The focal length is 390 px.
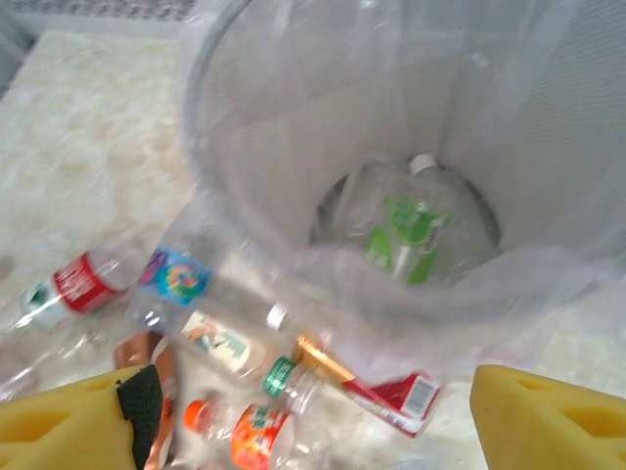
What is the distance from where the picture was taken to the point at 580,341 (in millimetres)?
388

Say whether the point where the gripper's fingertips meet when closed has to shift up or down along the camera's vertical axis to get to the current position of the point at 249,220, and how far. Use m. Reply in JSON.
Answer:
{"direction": "up", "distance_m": 0.044}

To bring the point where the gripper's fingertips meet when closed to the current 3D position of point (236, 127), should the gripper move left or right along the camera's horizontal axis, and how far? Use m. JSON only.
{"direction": "left", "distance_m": 0.051}

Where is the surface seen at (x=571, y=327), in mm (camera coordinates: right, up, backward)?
(267, -91, -394)

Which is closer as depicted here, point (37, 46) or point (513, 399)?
point (513, 399)

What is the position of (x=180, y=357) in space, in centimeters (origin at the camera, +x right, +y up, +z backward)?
(-15.6, -14.0, -45.1)

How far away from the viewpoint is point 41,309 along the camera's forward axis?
0.439 meters

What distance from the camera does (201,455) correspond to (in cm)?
41.0

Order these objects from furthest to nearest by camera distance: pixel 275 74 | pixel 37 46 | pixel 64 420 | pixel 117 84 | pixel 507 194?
pixel 37 46, pixel 117 84, pixel 507 194, pixel 275 74, pixel 64 420

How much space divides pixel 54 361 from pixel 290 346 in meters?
0.284

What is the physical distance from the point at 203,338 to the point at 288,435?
0.126 meters

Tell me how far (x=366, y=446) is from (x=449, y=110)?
0.346 meters

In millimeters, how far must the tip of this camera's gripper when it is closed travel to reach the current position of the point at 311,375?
306

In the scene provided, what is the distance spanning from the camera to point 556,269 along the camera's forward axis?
5.98 inches

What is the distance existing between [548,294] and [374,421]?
0.993 ft

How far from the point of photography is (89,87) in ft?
2.106

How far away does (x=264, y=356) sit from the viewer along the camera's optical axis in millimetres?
385

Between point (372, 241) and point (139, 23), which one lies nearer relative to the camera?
point (372, 241)

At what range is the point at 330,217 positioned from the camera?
0.468m

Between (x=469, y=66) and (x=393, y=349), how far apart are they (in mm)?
275

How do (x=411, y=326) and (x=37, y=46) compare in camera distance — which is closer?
(x=411, y=326)

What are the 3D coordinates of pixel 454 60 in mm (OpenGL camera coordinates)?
(120, 152, -325)

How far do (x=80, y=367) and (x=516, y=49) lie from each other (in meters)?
0.560

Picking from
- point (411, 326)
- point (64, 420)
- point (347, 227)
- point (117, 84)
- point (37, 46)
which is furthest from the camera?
point (37, 46)

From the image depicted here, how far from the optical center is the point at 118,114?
0.608 m

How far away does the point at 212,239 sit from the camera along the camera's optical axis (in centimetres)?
49.7

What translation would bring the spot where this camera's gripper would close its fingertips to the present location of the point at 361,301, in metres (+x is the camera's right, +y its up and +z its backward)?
(0.018, 0.012, -0.054)
